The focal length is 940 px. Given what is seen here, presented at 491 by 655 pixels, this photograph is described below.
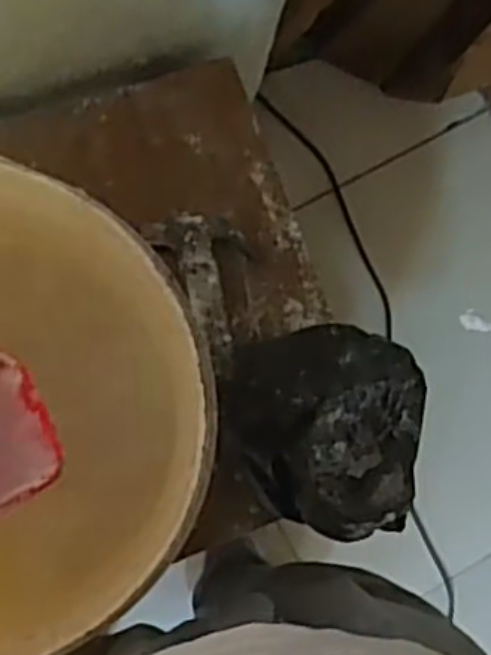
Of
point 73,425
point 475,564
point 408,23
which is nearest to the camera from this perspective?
point 73,425

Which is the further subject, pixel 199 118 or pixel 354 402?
pixel 199 118

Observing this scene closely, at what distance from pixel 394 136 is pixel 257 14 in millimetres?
471

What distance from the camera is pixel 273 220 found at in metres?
0.956

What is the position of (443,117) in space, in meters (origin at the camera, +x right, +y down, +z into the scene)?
(0.298, -0.314, 1.431)

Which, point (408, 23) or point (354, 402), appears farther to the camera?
point (408, 23)

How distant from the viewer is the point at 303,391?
2.636ft

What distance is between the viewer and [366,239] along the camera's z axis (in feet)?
4.650

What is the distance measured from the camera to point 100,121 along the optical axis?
95.0 cm

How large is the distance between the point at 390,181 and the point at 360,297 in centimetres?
17.9

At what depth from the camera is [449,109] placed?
4.687 ft

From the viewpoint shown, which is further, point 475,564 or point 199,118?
point 475,564

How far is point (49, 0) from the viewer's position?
0.790 m

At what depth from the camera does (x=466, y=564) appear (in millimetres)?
1375

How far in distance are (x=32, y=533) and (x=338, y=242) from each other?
708 millimetres

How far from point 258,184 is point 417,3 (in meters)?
0.378

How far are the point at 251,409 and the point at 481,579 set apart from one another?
0.676 metres

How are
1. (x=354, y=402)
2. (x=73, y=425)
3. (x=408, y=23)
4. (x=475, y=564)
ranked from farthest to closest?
(x=475, y=564) → (x=408, y=23) → (x=73, y=425) → (x=354, y=402)

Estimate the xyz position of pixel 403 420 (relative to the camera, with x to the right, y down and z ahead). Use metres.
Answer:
(0.147, 0.086, 0.865)

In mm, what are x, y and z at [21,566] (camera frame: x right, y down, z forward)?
(-205, 219, 869)

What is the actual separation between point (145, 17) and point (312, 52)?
0.441m

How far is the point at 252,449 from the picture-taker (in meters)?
0.856

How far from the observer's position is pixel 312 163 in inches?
54.65
